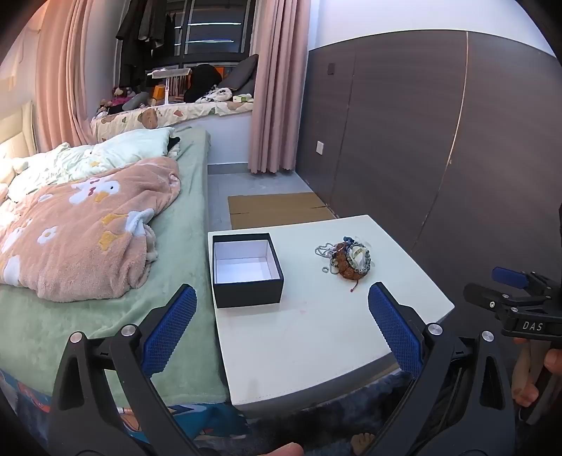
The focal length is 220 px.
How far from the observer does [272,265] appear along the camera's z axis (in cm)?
36.9

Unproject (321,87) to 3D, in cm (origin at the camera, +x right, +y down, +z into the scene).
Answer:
(30.8, -105.5, 140.1)

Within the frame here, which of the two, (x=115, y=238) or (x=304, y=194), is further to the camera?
(x=304, y=194)

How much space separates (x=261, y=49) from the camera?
4.176ft

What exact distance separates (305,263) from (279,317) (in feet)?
0.460

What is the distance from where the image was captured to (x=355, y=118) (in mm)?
1108

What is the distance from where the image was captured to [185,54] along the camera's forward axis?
5.935 ft

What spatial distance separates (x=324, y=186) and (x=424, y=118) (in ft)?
3.149

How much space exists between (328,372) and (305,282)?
176mm

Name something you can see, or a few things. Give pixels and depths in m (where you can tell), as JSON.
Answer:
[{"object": "white table", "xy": [308, 337], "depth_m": 0.294}, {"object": "small ring", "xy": [325, 269]}, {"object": "lidless black box", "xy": [246, 268], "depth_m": 0.399}, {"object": "bed", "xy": [105, 224], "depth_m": 0.329}, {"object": "pink blanket", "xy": [81, 242]}, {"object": "dark wardrobe wall", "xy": [439, 140], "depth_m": 0.623}]

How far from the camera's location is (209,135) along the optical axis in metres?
1.609

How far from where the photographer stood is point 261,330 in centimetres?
29.7

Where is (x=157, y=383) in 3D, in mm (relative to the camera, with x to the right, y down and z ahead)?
(-166, 213, 194)

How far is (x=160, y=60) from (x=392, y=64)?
2.544 metres

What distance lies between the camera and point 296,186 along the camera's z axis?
1.815m

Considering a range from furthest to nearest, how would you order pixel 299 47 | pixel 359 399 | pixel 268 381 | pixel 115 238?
pixel 299 47 > pixel 359 399 > pixel 115 238 > pixel 268 381

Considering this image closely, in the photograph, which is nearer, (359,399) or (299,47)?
(359,399)

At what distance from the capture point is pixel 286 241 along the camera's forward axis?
0.485 m
